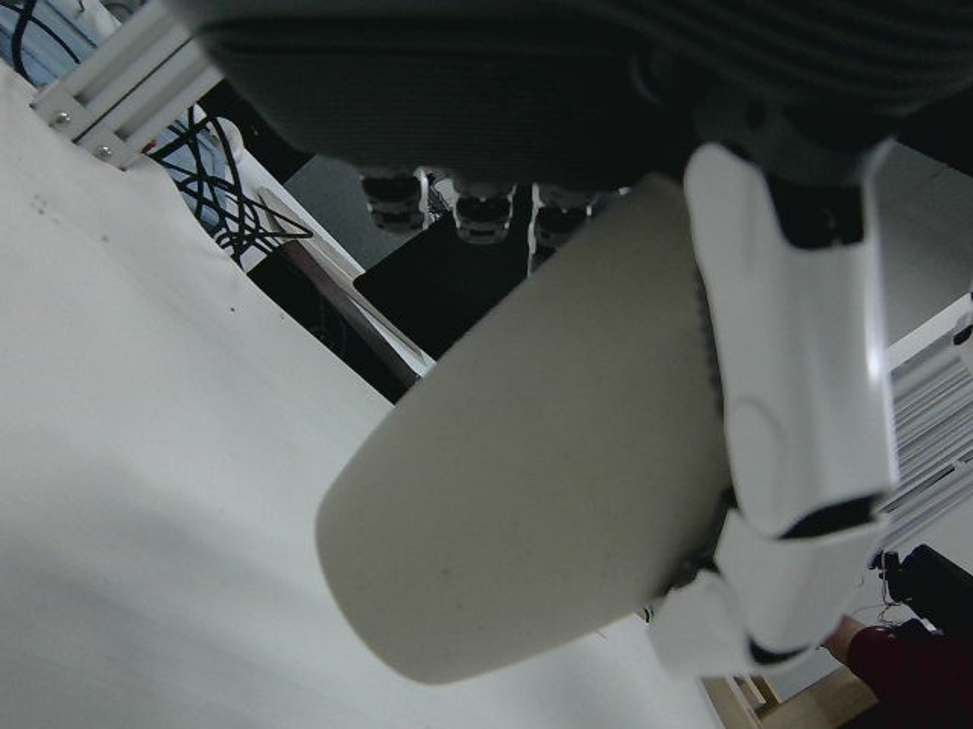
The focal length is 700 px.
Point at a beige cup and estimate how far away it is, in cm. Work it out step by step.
Position in the image: (517, 488)
Endpoints: (455, 345), (668, 581)
Span in pixels = sqrt((668 - 455)**2 + (581 - 345)**2) = 318 px
Physical span ~ 5.3 cm
Distance from the camera = focal length * physical span / span in pixels = 700 * 5.3 / 318 = 11.7 cm
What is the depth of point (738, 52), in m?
0.061
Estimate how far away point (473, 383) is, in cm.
11.8
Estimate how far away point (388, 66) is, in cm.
8.0
